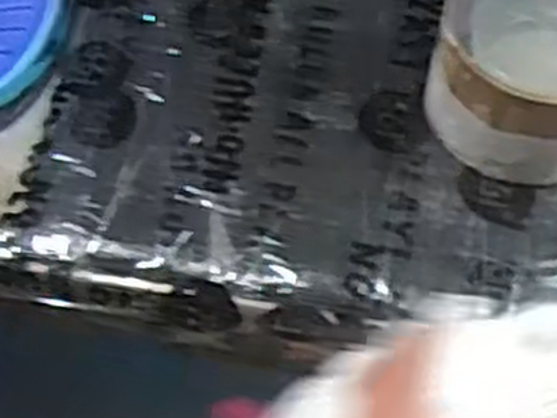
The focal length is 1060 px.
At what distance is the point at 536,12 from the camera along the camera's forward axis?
47.8cm

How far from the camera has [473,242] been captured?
0.453m

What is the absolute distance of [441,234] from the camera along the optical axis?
0.455 meters

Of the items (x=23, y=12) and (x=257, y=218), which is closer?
(x=257, y=218)

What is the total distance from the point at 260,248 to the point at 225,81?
3.43 inches

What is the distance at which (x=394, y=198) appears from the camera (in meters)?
0.461

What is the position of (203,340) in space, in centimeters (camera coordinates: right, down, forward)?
(-3.3, 5.6, 46.2)

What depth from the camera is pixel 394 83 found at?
49.2cm

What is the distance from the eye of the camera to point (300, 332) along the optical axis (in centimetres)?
44.7

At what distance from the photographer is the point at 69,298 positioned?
45.3 centimetres

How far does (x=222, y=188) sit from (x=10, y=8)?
0.482 ft

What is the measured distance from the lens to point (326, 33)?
50.9 centimetres

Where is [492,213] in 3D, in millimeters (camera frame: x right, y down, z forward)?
(90, 1, 461)

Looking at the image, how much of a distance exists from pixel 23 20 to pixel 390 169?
0.191 m

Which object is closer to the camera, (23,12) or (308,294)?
(308,294)

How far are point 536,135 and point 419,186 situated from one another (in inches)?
2.10

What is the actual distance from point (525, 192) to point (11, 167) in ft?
0.738

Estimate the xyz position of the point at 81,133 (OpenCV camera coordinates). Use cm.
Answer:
(-8.8, -3.4, 47.1)

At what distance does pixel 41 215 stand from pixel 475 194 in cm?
18.6

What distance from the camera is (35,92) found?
19.06 inches
